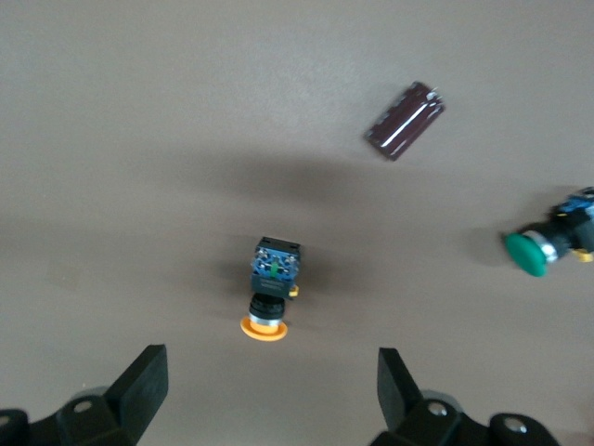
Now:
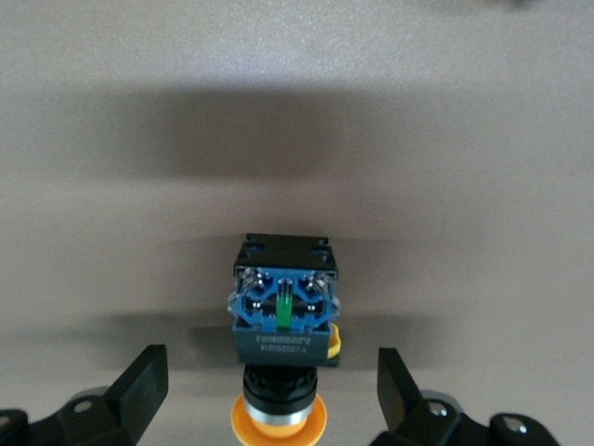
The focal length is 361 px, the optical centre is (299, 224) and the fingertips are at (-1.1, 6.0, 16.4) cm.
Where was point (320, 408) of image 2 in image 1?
[283, 324]
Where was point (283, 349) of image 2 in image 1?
[271, 287]
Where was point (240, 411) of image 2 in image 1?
[246, 320]
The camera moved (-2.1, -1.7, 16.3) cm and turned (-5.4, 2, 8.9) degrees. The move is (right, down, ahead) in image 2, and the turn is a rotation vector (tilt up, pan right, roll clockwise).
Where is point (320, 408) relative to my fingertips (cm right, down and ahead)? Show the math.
Match in image 1: (283, 324)
Lens distortion: small
With the camera's turn undone = (283, 324) rotated by (5.4, -2, -8.9) degrees = (284, 291)
Parallax in y = 291 - 408 = -117 px
Pixels from centre = 291 - 224 = 67 px
Depth = (focal length × move down - pixels from centre × move ahead) / parallax = (361 × (-1.7) - 67 × 16.3) / (-117) = (-613.7 - 1092.1) / (-117) = -1705.8 / (-117) = 14.6 cm
Right of the camera = (x - centre x) × depth / focal length = (320 - 299) × 14.6 / 361 = 0.8 cm
Down from the camera = (y - centre y) × depth / focal length = (408 - 224) × 14.6 / 361 = 7.4 cm
From the fingertips = (right, down, depth) - fingertips = (0.8, 7.4, 14.6) - (-1.1, 6.0, 16.4) = (1.9, 1.4, -1.8) cm
Is that point where the fingertips would close? maybe
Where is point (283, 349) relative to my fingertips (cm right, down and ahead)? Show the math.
Match in image 1: (271, 287)
Lens distortion: small
With the camera's turn undone = (271, 287) rotated by (5.4, -2, -8.9) degrees = (266, 257)
Parallax in y = 257 - 349 = -92 px
Pixels from centre = 257 - 224 = 33 px
Depth = (focal length × move down - pixels from centre × move ahead) / parallax = (361 × (-1.7) - 33 × 16.3) / (-92) = (-613.7 - 537.9) / (-92) = -1151.6 / (-92) = 12.5 cm
Right of the camera = (x - centre x) × depth / focal length = (283 - 299) × 12.5 / 361 = -0.6 cm
Down from the camera = (y - centre y) × depth / focal length = (349 - 224) × 12.5 / 361 = 4.3 cm
From the fingertips = (right, down, depth) - fingertips = (-0.6, 4.3, 12.5) - (-1.1, 6.0, 16.4) = (0.5, -1.7, -3.9) cm
Is that point where the fingertips would close? no
